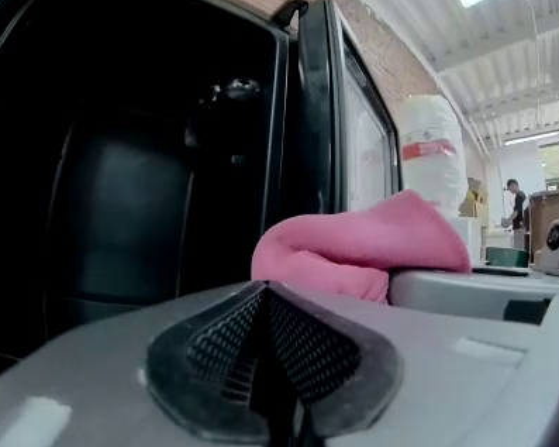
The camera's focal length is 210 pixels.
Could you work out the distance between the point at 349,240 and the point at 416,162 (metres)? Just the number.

0.763

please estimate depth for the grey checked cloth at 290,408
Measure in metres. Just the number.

no grey checked cloth visible

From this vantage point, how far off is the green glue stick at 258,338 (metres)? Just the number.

can't see any green glue stick

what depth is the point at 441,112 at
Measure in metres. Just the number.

0.613

